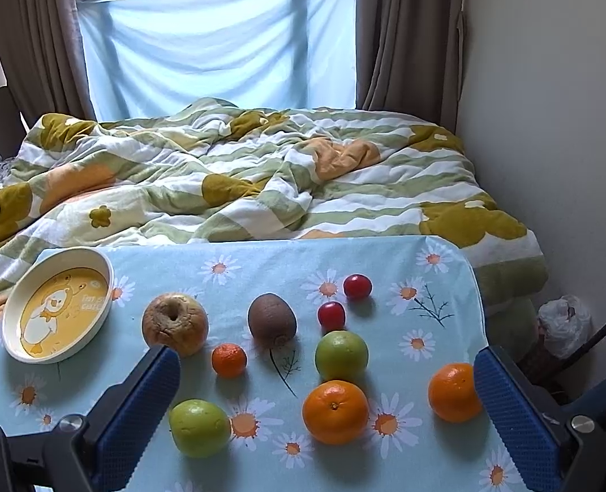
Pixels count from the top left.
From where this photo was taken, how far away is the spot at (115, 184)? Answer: About 37.2 in.
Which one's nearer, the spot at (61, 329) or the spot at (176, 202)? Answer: The spot at (61, 329).
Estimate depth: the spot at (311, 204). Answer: About 34.7 in.
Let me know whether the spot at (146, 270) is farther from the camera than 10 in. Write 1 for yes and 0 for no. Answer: 1
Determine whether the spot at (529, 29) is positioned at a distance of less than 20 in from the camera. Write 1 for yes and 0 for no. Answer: 0
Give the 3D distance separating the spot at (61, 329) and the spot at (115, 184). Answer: About 27.4 in.
